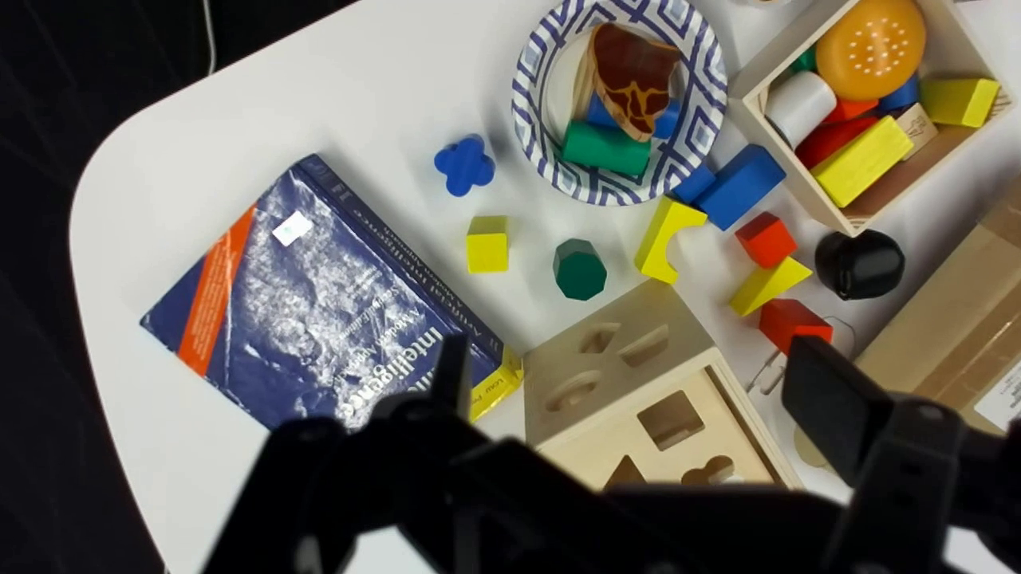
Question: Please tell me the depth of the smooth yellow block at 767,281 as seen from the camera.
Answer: Its depth is about 466 mm.

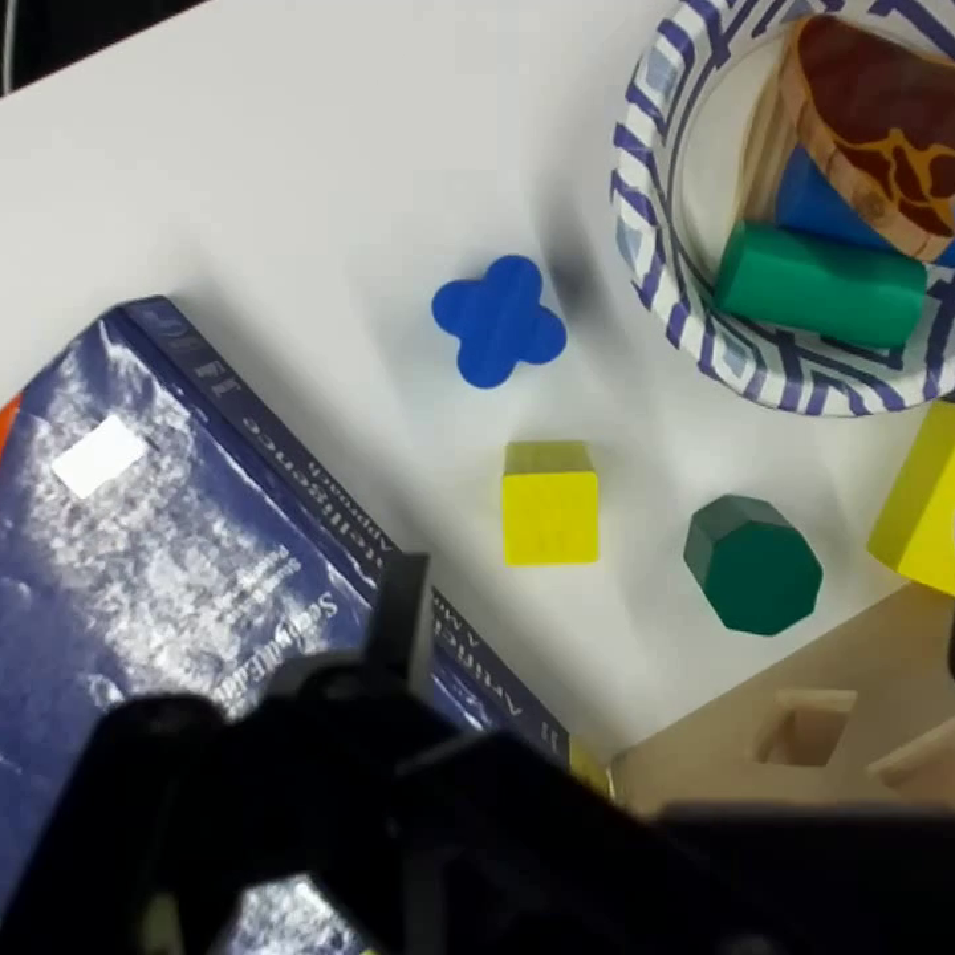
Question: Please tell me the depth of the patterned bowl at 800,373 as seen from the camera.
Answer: Its depth is about 319 mm.

